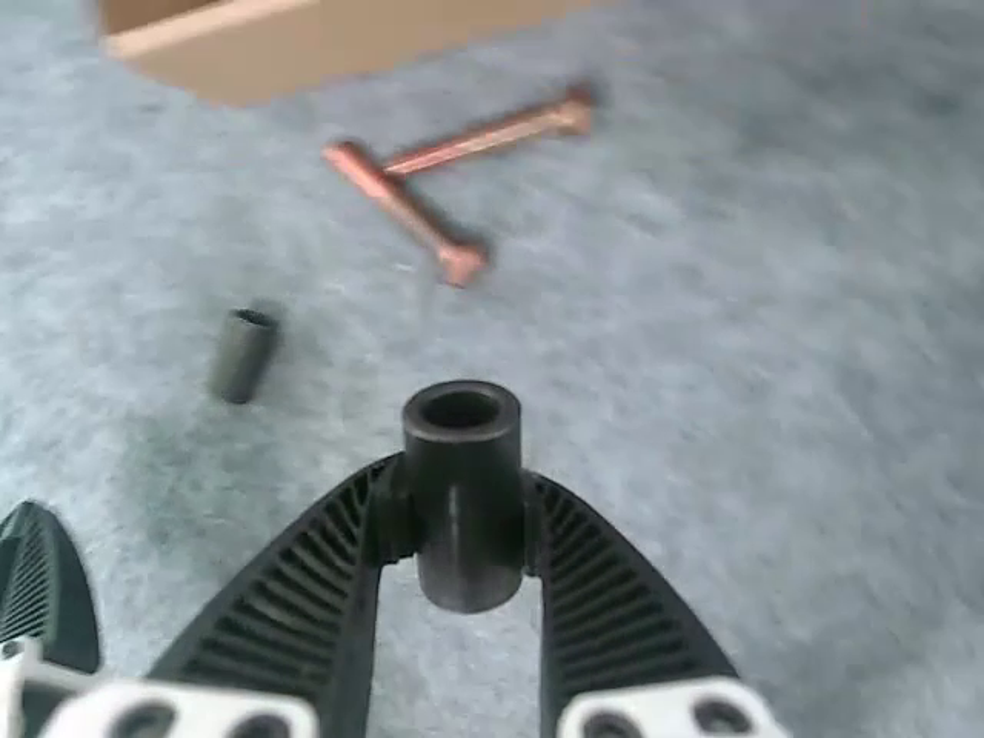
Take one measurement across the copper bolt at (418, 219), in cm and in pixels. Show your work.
True span ~ 7.0 cm
Endpoints: (341, 142), (474, 275)
Span in pixels = sqrt((474 - 341)**2 + (275 - 142)**2) = 188 px
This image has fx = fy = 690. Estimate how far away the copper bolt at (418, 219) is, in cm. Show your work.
Distance = focal length * true span / span in pixels = 690 * 7.0 / 188 = 25.7 cm
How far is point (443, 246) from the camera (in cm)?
25.5
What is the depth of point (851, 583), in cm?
25.9
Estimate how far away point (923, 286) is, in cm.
24.0
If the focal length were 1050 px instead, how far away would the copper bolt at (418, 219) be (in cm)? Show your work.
Distance = focal length * true span / span in pixels = 1050 * 7.0 / 188 = 39.1 cm
